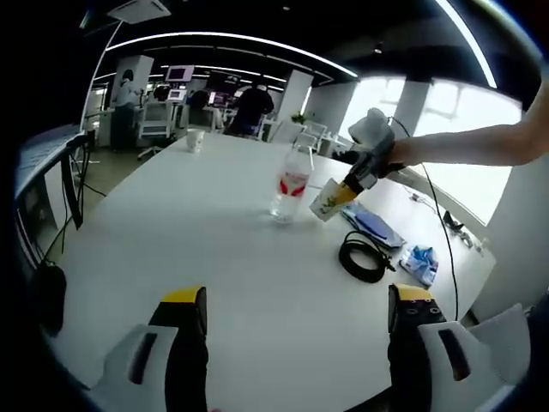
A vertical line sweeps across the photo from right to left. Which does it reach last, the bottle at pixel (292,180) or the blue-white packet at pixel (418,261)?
the bottle
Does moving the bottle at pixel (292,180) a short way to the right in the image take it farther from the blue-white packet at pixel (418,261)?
no
